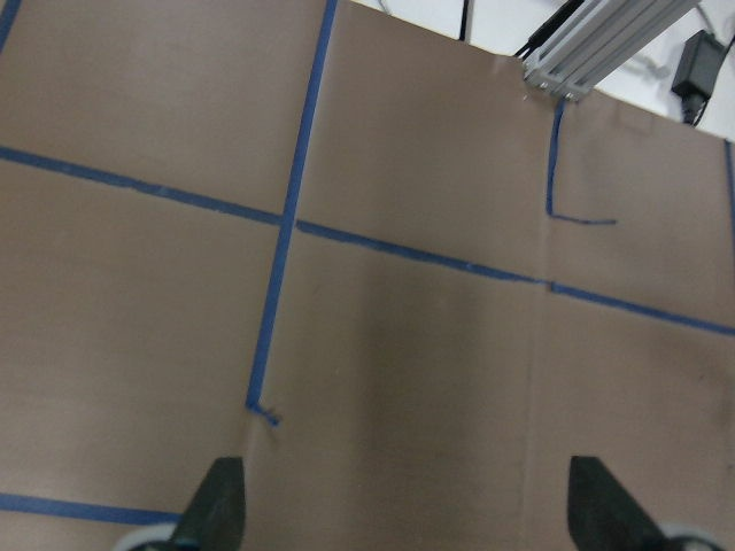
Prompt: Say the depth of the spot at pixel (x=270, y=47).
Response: Maybe 19 inches.

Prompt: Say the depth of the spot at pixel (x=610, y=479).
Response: Maybe 5 inches.

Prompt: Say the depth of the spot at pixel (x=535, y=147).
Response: Maybe 21 inches.

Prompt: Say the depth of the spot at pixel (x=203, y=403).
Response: Maybe 15 inches.

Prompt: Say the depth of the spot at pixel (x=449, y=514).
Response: Maybe 17 inches.

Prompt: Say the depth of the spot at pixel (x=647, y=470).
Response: Maybe 20 inches.

